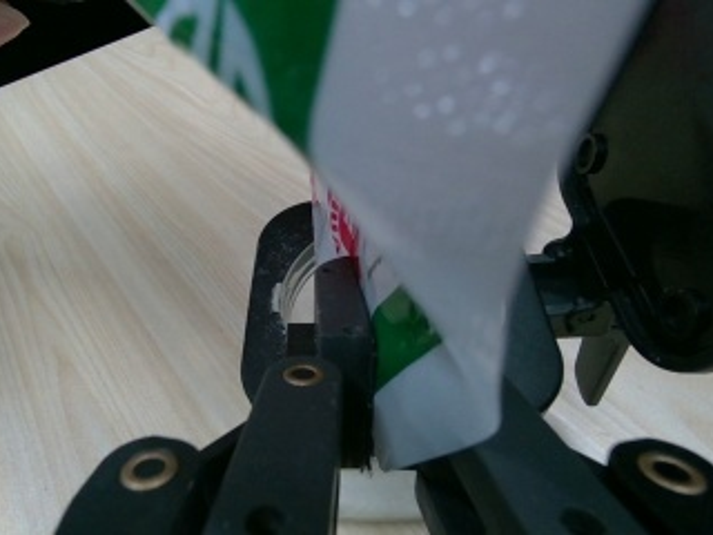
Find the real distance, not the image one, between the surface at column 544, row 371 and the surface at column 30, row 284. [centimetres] 25.5
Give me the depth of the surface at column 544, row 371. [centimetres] 8.9
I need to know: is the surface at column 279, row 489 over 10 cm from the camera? Nope.
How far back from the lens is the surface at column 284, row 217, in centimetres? 13.6
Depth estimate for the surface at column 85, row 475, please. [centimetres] 17.6
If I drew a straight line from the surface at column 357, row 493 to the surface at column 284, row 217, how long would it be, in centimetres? 10.0
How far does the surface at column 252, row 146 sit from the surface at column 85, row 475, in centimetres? 21.2
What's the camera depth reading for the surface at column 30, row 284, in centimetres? 24.0
